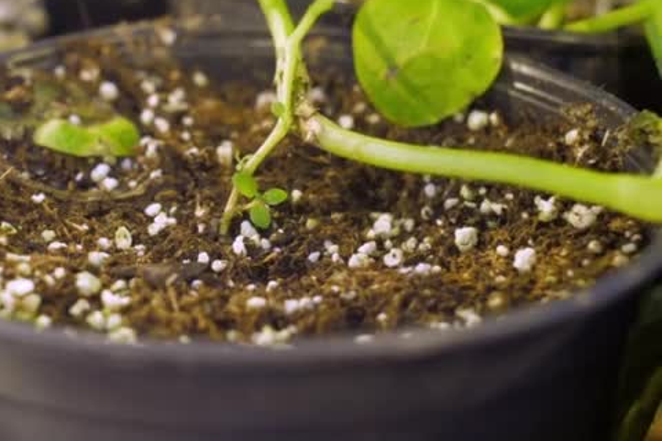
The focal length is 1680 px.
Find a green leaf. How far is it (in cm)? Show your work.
Pixel: (424, 50)
Edge pixels: (353, 29), (498, 73)
Span in the image = √((498 - 353)² + (73 - 29)²) = 152 px
Real span ≈ 2.3 cm
Depth = focal length × real span / span in the image = 1680 × 2.3 / 152 = 25.4 cm
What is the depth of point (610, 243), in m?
0.225
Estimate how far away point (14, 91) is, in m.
0.269
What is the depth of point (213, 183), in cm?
25.7
